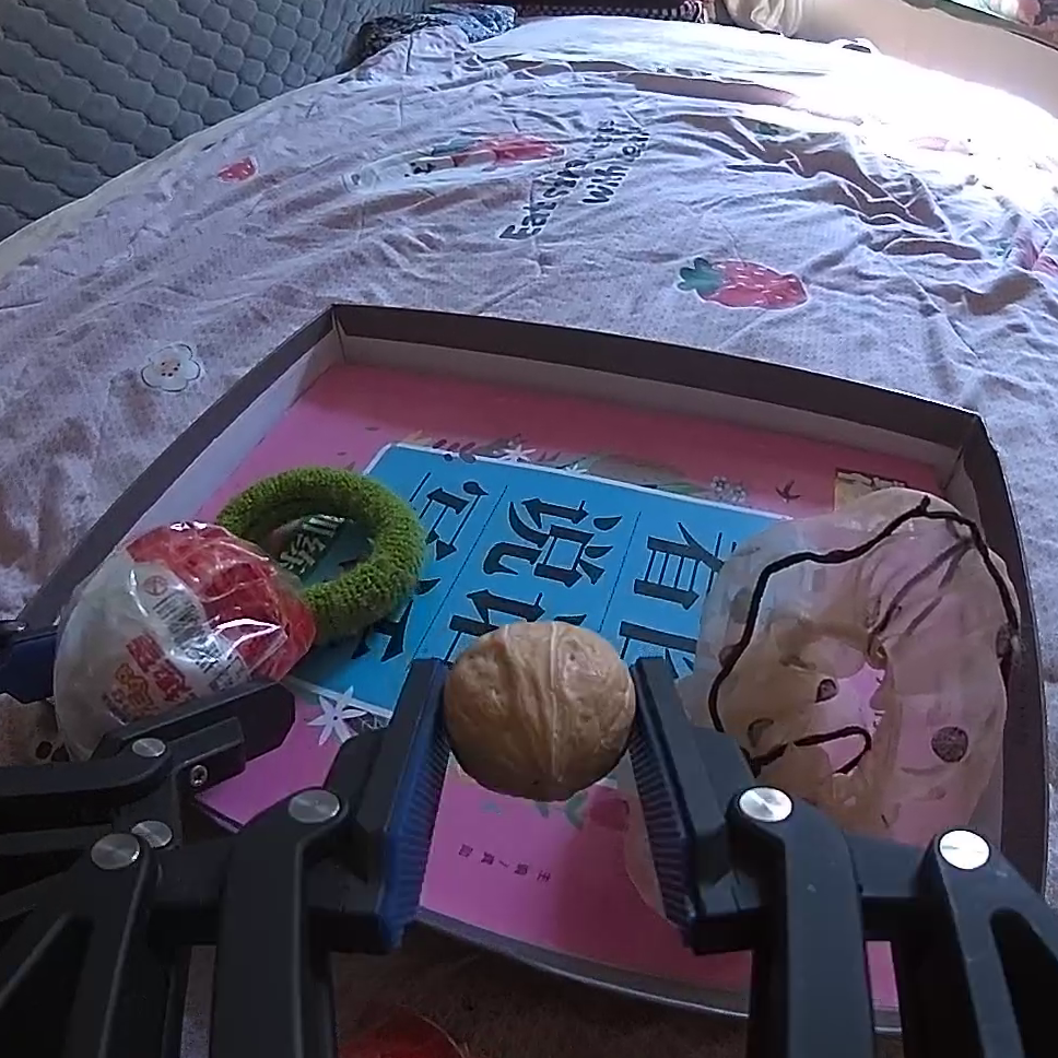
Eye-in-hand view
Which is farther away in this picture, the walnut @ (x=539, y=709) or the pink pouch @ (x=867, y=649)?
=> the pink pouch
I'd like to know the width of the walnut @ (x=539, y=709). In cm, please.
=> 3.0 cm
What's the length of the vector from the walnut @ (x=539, y=709) to the pink pouch @ (x=867, y=649) in cm?
=> 8.7 cm
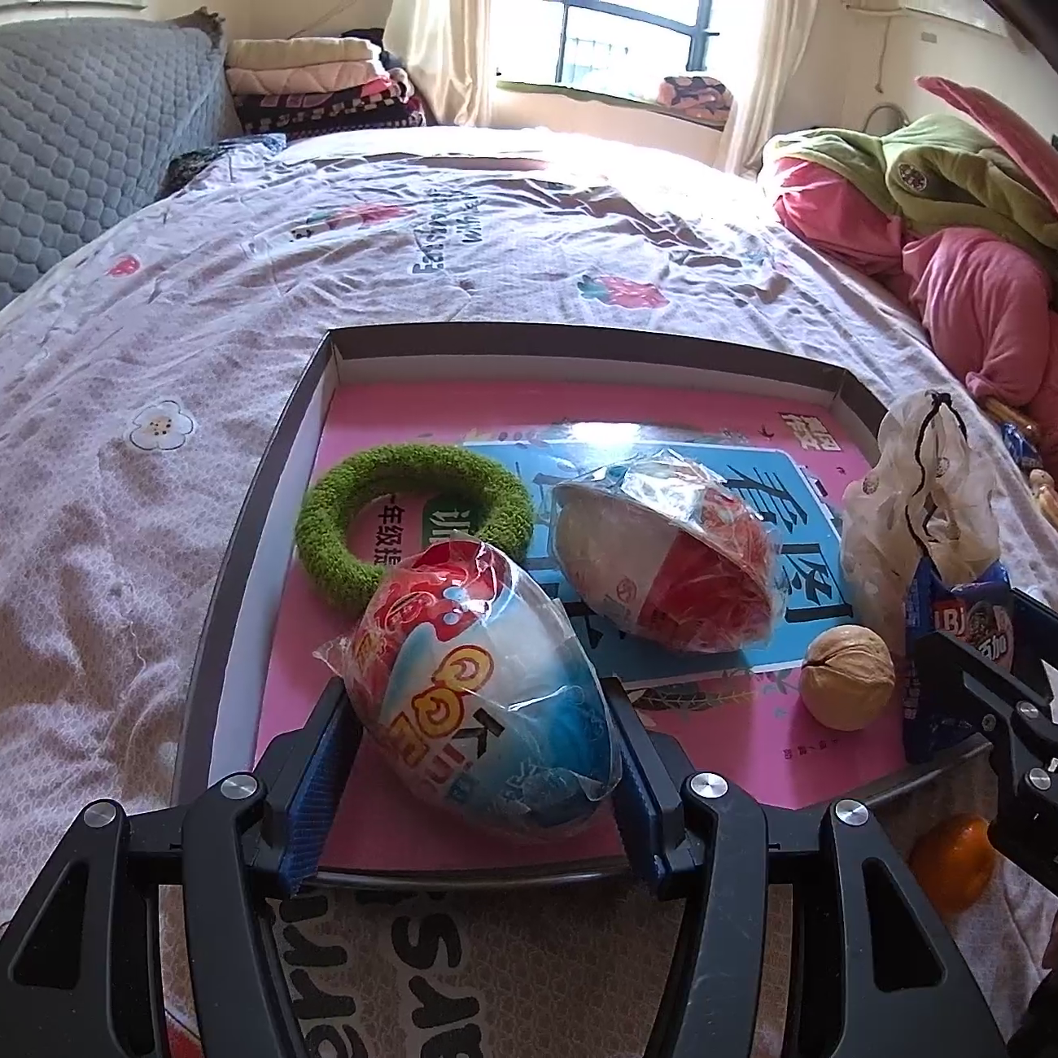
Which is farther away in this picture, the tray @ (x=260, y=521) or the blue egg toy @ (x=489, y=691)?
=> the tray
I'd like to know the width of the blue egg toy @ (x=489, y=691). In cm, please.
=> 4.4 cm
What's the length of the vector from the blue egg toy @ (x=489, y=691) to the tray @ (x=260, y=521) in cm?
=> 10.4 cm
